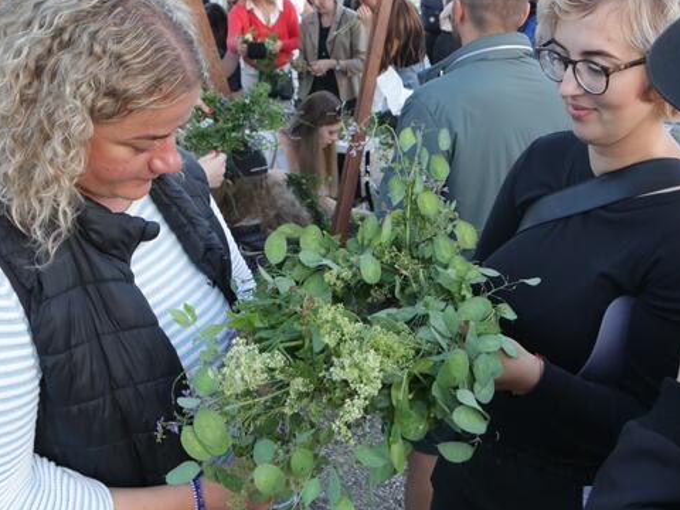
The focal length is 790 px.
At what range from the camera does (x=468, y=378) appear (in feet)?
4.17

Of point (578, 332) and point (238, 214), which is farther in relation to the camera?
point (238, 214)

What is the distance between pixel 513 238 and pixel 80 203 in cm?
93

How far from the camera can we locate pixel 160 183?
67.6 inches

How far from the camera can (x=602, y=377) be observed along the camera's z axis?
1.59 m

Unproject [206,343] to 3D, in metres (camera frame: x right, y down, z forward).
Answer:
(-0.26, 0.17, 1.60)

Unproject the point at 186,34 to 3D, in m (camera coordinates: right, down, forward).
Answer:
(-0.28, -0.41, 1.49)

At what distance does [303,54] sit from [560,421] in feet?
20.0

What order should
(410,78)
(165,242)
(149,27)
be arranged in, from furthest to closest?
(410,78), (165,242), (149,27)

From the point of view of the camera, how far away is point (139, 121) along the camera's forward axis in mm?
1428

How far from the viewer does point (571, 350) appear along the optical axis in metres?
1.64

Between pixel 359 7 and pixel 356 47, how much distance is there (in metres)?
0.46

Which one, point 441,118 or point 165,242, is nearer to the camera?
point 165,242

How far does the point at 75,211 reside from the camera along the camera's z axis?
4.61 ft

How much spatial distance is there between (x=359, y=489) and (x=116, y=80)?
265 centimetres

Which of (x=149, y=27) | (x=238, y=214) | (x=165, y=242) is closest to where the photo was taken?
(x=149, y=27)

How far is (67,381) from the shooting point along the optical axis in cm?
139

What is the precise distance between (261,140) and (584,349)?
8.09 ft

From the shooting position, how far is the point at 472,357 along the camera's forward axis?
128 cm

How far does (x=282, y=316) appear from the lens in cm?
136

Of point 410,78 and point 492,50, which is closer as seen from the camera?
point 492,50

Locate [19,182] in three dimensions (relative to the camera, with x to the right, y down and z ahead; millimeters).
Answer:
(-518, -120, 1344)

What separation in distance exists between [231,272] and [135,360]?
1.27 ft
